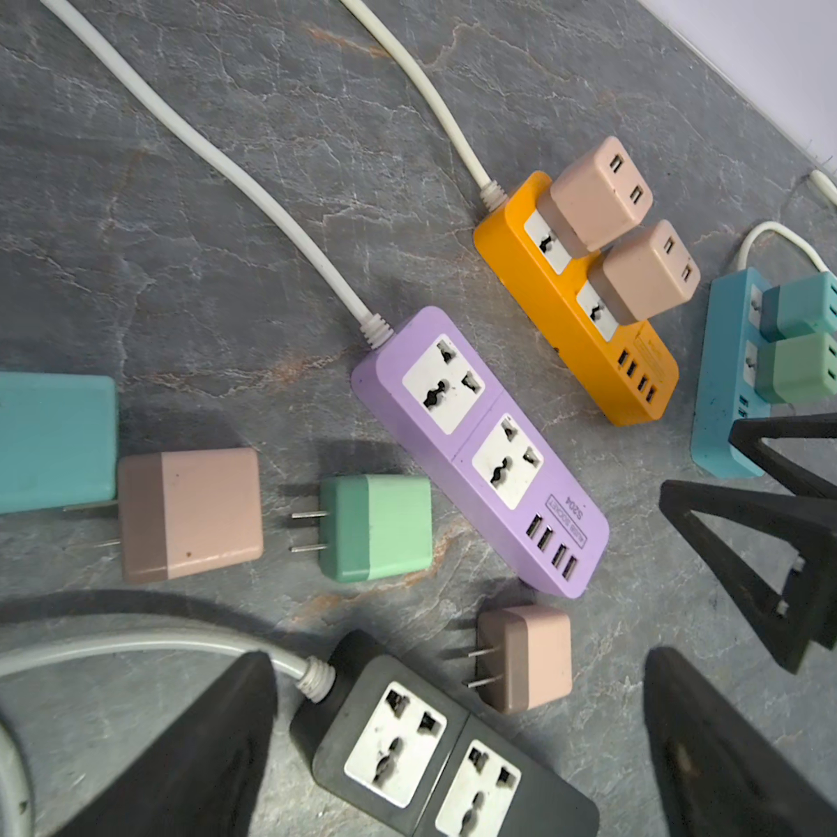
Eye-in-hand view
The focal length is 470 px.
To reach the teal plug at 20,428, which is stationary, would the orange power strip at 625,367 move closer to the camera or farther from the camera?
Closer.

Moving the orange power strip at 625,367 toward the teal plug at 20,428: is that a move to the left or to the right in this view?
Left.

